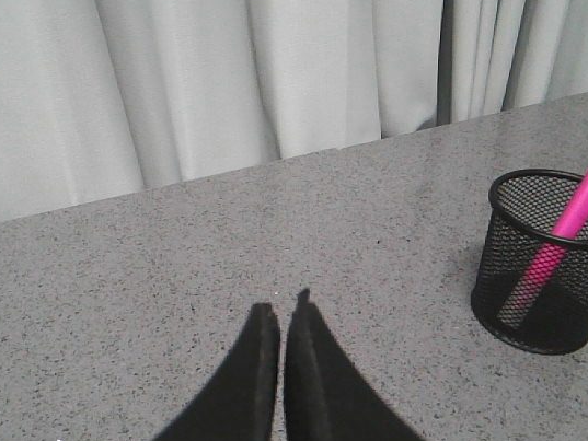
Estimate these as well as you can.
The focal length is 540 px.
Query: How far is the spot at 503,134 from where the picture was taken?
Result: 639 mm
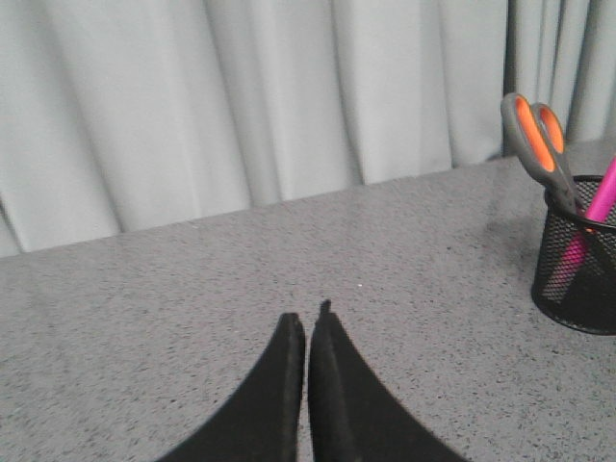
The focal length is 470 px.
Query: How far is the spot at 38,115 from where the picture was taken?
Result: 480 mm
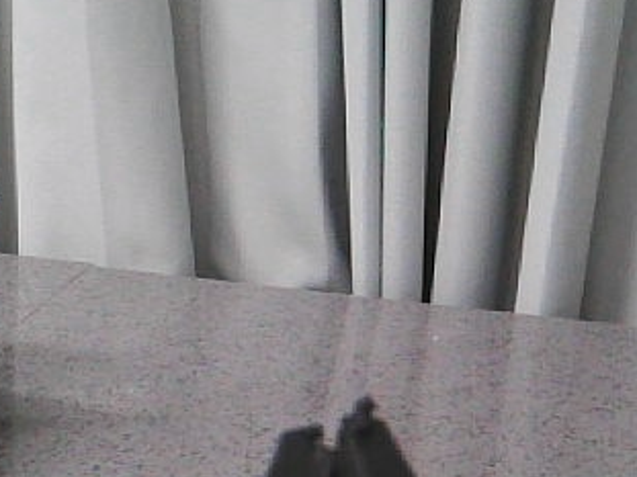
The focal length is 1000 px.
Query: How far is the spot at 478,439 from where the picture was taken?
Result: 499 mm
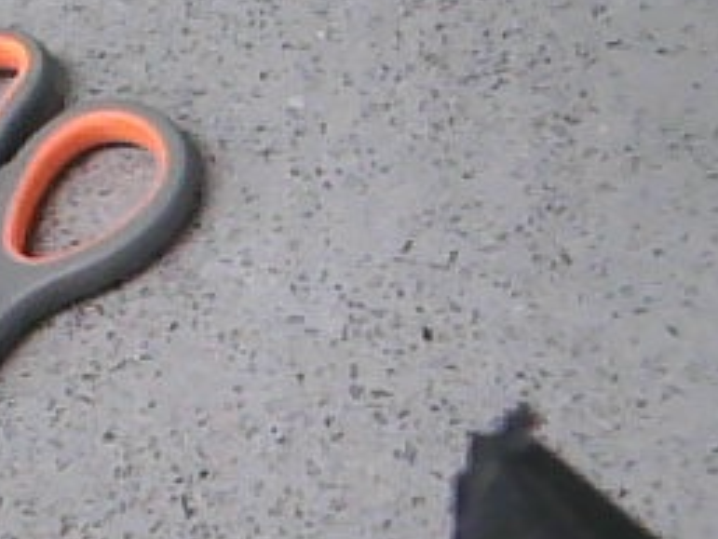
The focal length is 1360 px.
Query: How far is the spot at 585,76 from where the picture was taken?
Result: 314 mm
